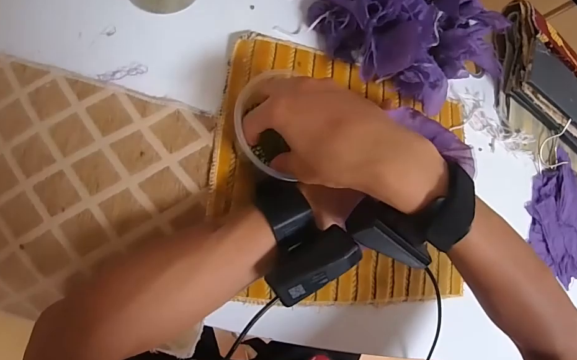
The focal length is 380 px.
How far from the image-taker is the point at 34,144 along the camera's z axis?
10.71 inches

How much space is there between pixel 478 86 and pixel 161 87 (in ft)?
1.37

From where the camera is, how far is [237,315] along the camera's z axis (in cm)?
32.3

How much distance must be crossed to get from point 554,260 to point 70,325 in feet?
2.06

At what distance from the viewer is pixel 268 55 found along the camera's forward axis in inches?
14.44

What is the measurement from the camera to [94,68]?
0.996ft

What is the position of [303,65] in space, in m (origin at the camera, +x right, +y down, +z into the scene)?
(0.014, -0.118, 0.379)

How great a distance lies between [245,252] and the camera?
282mm

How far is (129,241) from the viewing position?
0.951 feet

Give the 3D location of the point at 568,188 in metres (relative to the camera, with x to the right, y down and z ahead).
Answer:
(0.465, 0.017, 0.508)

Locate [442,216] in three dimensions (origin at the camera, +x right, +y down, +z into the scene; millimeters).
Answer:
(94, 23, 218)

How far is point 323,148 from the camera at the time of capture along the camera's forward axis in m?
0.24

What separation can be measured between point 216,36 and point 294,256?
0.23 m

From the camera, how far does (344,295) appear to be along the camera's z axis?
0.35 metres

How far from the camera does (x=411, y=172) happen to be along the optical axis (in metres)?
0.22
